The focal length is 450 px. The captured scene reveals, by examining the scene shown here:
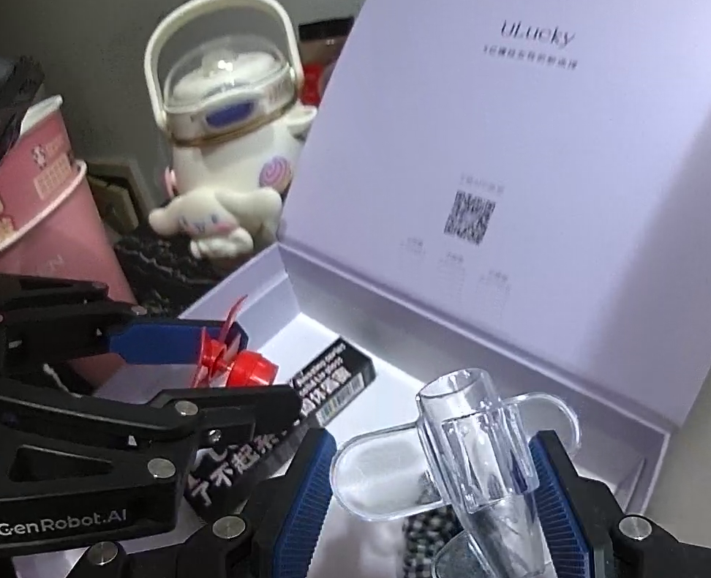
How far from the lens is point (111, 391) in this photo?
204mm

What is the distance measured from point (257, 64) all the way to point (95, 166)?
37.26 inches

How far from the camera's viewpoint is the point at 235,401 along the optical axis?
0.138 meters

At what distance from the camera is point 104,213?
0.933m

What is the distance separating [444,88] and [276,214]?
10.8 cm

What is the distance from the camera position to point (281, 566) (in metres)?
0.068

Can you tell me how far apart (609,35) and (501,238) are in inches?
4.00

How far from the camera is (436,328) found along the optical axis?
0.643 feet

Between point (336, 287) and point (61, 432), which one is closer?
point (61, 432)

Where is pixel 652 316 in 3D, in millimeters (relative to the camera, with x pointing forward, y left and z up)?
(136, -105, -9)

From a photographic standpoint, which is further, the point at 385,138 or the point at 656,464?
the point at 385,138

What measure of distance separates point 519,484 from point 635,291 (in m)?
0.088

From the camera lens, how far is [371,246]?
0.702 feet

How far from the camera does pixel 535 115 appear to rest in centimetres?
16.5

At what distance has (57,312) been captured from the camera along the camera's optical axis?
14.1 centimetres

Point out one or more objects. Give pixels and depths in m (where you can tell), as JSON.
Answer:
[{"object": "pink cup", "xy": [43, 216]}, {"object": "box lid", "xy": [558, 165], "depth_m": 0.159}, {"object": "black label", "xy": [332, 381], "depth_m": 0.222}, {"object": "red propeller", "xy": [233, 359], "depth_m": 0.161}, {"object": "open box", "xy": [617, 465], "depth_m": 0.160}, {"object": "white kettle toy", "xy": [230, 143], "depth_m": 0.237}]

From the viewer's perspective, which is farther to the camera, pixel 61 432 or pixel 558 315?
pixel 558 315

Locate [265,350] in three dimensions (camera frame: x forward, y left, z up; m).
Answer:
(0.271, 0.056, -0.036)
